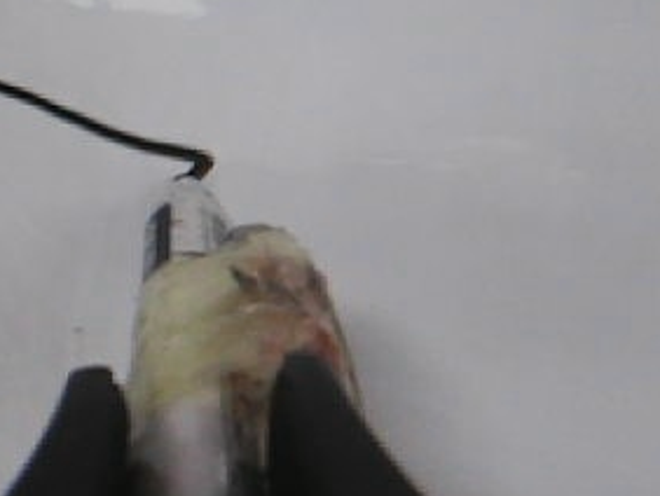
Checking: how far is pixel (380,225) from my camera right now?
approx. 20.1 cm
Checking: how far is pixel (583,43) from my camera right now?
approx. 18.0 cm
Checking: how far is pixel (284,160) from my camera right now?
approx. 20.6 cm
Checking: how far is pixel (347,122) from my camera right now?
approx. 19.9 cm
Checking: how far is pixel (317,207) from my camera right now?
approx. 20.5 cm
